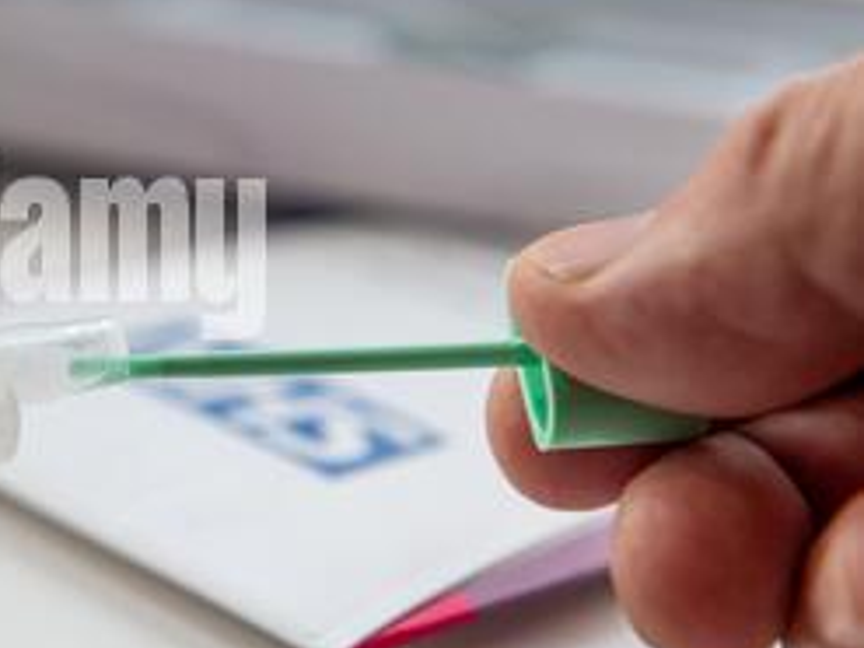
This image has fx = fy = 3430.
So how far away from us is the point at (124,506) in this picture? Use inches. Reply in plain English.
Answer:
Approximately 15.1 inches.
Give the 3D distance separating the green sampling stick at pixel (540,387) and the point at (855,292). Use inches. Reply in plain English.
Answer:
Around 1.4 inches.
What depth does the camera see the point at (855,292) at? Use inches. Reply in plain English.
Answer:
Depth: 12.7 inches.
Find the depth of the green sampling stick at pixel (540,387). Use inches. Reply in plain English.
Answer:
Estimated at 13.5 inches.
